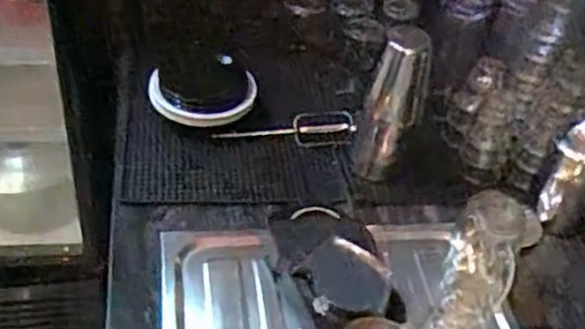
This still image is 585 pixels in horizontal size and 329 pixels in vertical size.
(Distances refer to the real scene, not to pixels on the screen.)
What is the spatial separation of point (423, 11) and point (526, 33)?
6.71 inches

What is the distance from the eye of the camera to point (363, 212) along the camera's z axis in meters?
0.930

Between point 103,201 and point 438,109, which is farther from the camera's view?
point 103,201

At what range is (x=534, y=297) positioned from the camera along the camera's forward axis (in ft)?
3.008

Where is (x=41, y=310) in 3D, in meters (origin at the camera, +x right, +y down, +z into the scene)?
(-0.553, 0.322, 1.513)

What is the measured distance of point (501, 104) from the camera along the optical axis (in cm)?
93.8

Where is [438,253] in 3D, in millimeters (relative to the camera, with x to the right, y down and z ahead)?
(182, 112, 890)

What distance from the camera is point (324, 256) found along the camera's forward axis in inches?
31.76

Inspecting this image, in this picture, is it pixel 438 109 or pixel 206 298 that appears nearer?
pixel 206 298

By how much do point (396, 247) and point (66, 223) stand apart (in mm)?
832

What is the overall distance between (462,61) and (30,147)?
0.833 m

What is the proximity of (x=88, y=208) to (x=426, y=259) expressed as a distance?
820 mm

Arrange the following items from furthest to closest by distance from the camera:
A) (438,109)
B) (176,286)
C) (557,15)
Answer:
(438,109)
(557,15)
(176,286)

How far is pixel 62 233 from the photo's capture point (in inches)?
57.96

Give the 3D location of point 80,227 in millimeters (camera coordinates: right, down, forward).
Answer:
(-454, 134, 1477)

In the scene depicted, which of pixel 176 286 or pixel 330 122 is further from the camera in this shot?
pixel 330 122

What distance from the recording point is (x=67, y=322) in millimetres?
1568

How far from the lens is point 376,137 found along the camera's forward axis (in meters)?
0.976

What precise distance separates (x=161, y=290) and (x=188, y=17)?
1.850ft

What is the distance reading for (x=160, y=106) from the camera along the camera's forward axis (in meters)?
0.979

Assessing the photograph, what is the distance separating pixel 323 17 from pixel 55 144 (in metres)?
0.603

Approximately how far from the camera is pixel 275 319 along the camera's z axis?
2.660ft

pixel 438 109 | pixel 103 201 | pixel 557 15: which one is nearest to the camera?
pixel 557 15
